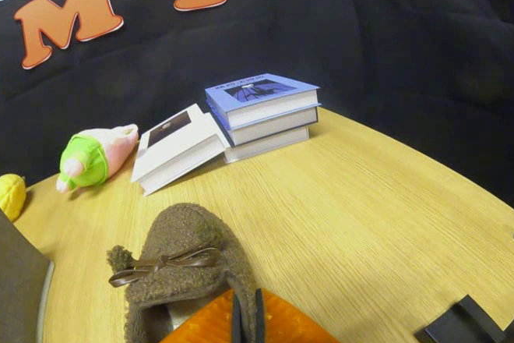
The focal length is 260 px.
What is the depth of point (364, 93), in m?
0.797
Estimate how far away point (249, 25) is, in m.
0.644
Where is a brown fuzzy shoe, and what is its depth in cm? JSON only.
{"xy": [170, 293], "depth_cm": 12.7}
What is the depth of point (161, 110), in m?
0.721
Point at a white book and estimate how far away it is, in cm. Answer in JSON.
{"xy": [295, 135], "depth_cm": 42.3}
